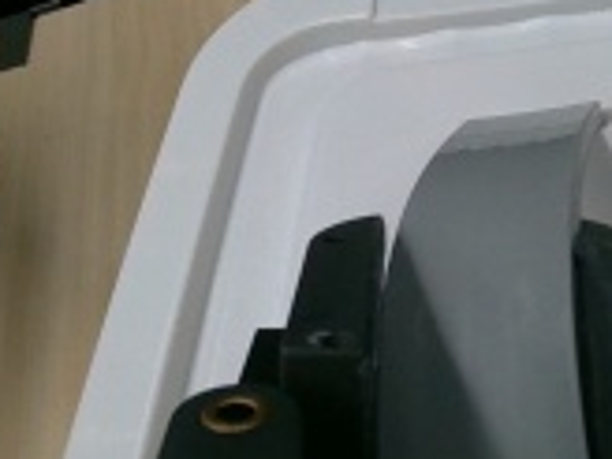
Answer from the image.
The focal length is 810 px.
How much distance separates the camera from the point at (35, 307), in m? 0.351 m.
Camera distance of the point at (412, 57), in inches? Roughly 7.0 in from the viewpoint.
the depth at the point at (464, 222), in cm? Maybe 9.0 cm.
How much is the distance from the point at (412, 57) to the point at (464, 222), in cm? Best guess: 9.6 cm.
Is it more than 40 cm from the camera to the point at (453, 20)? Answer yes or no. no
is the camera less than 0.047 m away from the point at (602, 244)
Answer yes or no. no
